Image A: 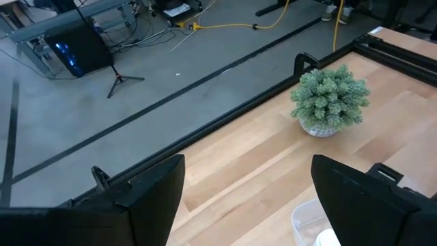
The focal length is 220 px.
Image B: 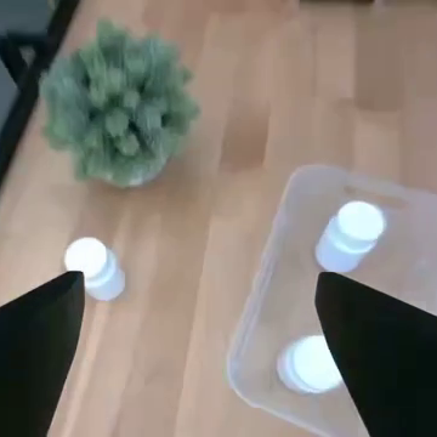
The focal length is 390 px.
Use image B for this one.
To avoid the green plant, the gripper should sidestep right.
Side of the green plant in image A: right.
